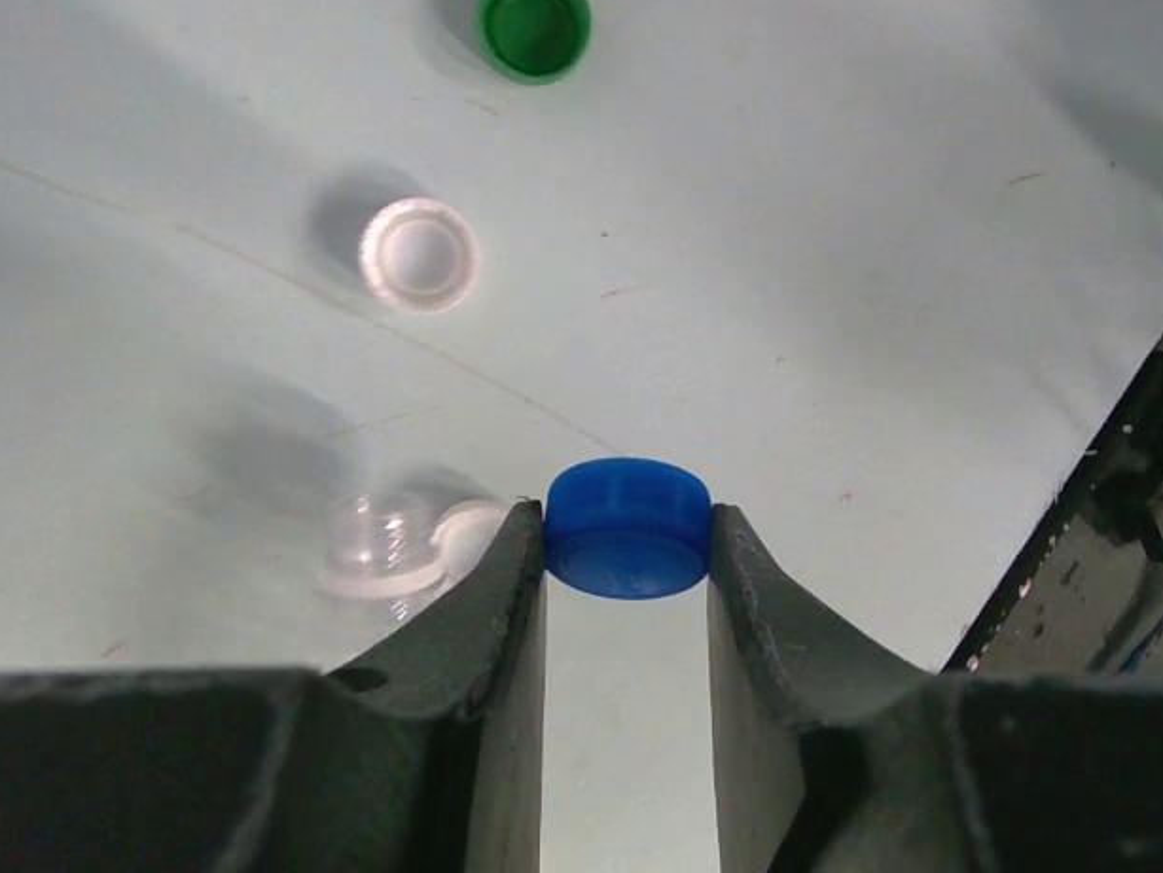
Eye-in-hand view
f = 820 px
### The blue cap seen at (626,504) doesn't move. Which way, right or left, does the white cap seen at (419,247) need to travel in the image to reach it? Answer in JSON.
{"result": "right"}

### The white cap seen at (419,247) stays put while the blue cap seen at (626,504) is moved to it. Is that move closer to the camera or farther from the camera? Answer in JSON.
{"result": "farther"}

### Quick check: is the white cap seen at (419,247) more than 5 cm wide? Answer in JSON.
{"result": false}

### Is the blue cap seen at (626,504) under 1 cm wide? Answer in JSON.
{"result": false}

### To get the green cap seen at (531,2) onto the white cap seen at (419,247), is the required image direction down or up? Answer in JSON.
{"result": "down"}

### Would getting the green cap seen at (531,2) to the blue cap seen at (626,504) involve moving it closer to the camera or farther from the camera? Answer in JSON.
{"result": "closer"}

